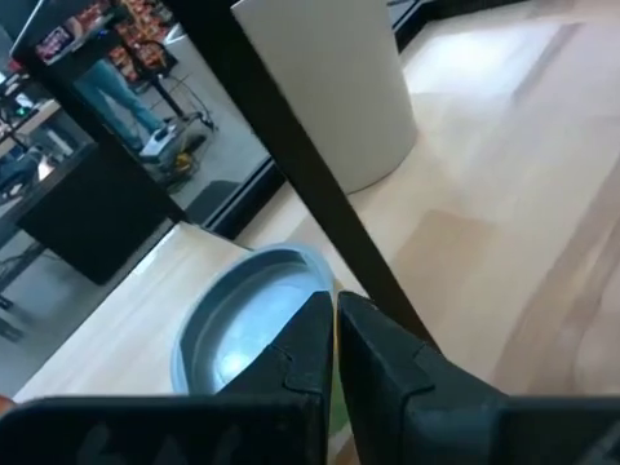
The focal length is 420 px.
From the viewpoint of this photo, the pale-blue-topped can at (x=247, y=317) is 0.152 metres away.
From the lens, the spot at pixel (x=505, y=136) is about 0.249 metres away.
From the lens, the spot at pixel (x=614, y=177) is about 0.194 metres away.
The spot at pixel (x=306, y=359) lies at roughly 0.068 metres from the camera.
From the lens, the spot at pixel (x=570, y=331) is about 0.159 metres away.
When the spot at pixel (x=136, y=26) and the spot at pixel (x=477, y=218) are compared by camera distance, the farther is the spot at pixel (x=136, y=26).
